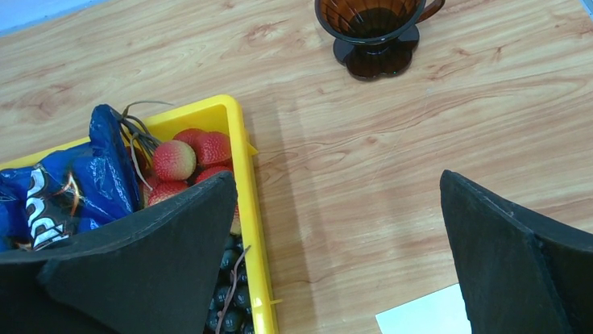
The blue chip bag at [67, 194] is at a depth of 30.4 centimeters.
